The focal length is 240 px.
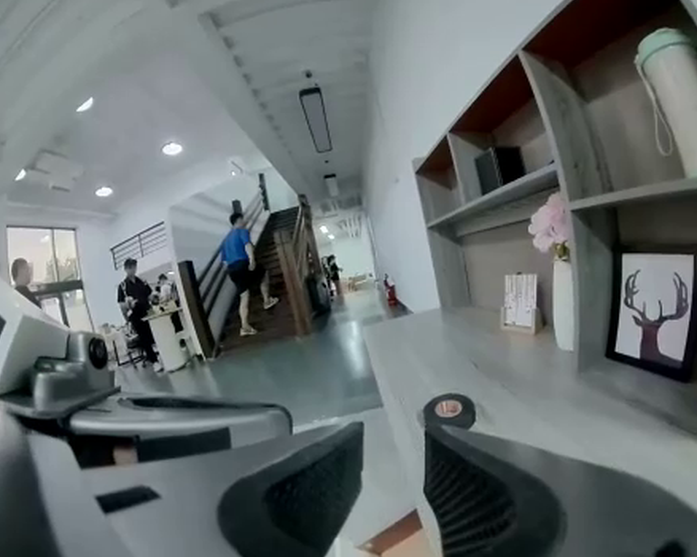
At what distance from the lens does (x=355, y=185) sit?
4.331 meters

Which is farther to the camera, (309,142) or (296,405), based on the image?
(309,142)

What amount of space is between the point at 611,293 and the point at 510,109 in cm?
46.0

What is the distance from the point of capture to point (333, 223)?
4.521 meters

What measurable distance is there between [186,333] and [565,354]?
12.438 feet

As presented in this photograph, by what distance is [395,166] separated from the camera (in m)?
1.811

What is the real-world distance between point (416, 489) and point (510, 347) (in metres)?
0.378

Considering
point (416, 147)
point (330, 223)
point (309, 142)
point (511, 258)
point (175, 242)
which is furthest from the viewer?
point (330, 223)

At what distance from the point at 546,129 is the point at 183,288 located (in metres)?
3.535

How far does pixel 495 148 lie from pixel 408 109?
3.352 feet

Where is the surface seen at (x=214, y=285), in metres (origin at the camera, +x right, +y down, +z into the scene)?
(-2.028, 0.074, 3.495)

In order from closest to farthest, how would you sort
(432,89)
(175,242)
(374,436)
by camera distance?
(432,89), (374,436), (175,242)

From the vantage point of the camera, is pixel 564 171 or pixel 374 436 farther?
pixel 374 436

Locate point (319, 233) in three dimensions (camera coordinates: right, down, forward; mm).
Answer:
(-559, -852, 4562)

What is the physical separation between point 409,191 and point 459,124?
1111mm

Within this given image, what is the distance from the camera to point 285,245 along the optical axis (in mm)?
2839

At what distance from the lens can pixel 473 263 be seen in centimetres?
80.0

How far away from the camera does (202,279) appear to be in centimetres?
320.2

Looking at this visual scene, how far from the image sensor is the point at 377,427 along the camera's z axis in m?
1.032

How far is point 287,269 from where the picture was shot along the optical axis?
2839 millimetres

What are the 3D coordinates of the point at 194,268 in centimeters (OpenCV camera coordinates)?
(-215.2, -18.0, 319.7)

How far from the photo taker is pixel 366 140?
2838 millimetres
